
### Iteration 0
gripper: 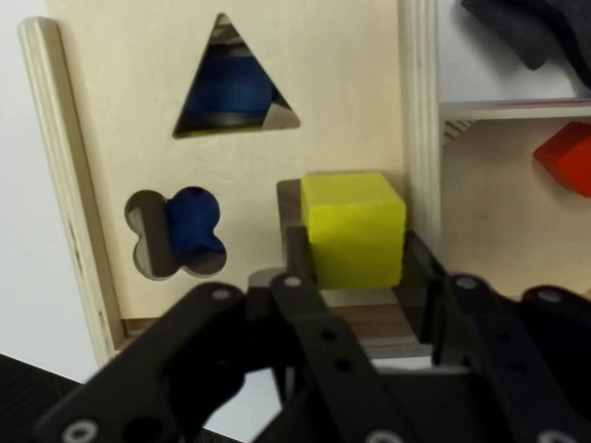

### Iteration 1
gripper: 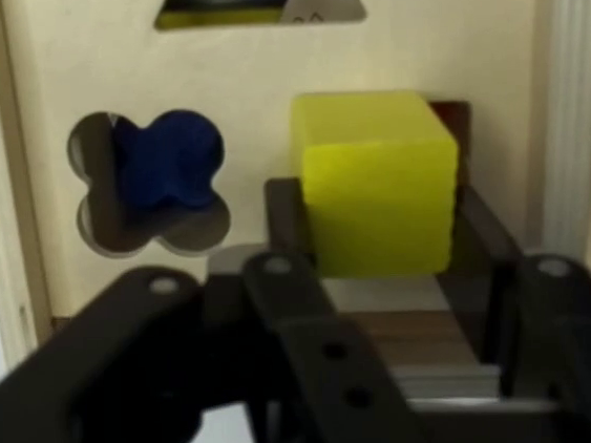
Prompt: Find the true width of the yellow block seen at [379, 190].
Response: Roughly 32 millimeters.

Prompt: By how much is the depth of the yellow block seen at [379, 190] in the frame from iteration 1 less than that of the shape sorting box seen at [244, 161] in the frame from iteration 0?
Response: 25 millimeters.

